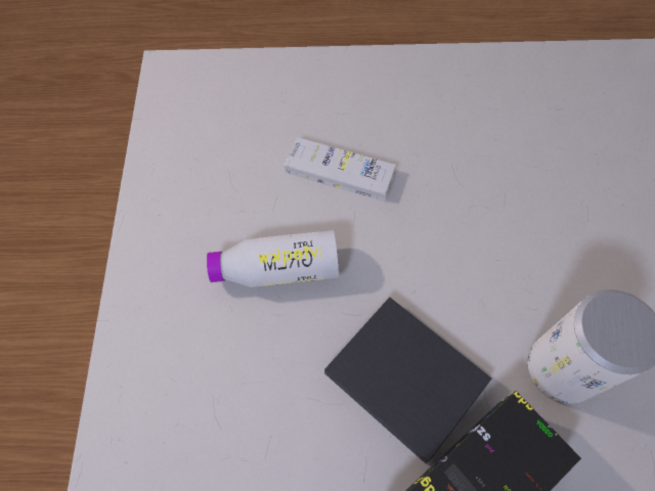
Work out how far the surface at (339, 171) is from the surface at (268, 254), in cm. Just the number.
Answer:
13.7
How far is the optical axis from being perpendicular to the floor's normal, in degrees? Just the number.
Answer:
64
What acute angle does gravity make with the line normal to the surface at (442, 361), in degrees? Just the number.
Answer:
0
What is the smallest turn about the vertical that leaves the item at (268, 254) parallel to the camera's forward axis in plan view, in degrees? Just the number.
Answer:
85
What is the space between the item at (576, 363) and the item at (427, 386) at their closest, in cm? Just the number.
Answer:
3.9
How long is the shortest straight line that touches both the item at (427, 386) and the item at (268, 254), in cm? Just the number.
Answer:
5.0
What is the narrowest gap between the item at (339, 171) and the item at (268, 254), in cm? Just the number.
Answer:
6.7
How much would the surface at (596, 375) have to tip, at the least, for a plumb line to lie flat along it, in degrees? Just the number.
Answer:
0
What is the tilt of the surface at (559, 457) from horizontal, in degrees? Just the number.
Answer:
0
